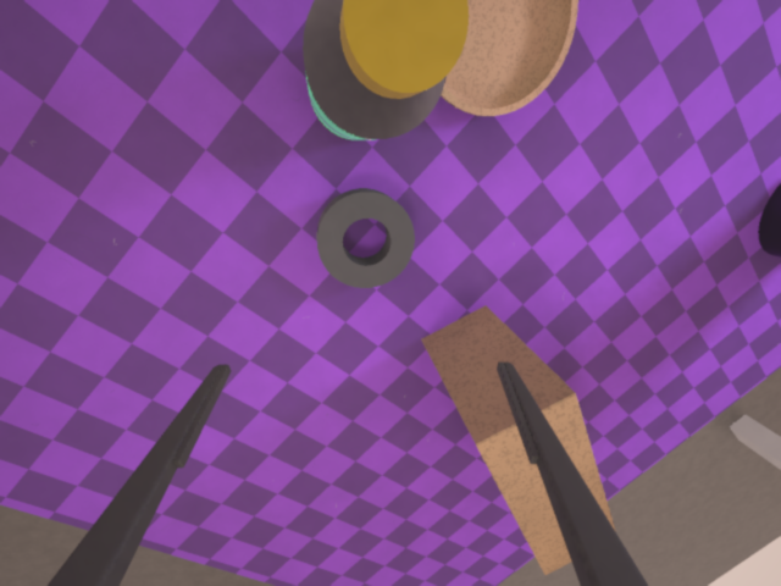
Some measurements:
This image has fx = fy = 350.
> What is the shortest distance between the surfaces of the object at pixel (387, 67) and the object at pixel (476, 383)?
154 millimetres
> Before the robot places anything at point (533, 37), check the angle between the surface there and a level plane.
0°
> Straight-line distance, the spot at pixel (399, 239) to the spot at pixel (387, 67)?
148 millimetres
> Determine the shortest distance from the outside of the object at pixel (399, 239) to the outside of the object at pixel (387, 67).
29 millimetres
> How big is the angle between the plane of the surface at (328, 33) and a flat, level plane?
66°
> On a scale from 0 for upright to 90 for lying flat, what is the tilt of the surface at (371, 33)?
90°
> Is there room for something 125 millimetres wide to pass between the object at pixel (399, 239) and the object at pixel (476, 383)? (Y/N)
N
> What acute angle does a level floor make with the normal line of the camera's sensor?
64°
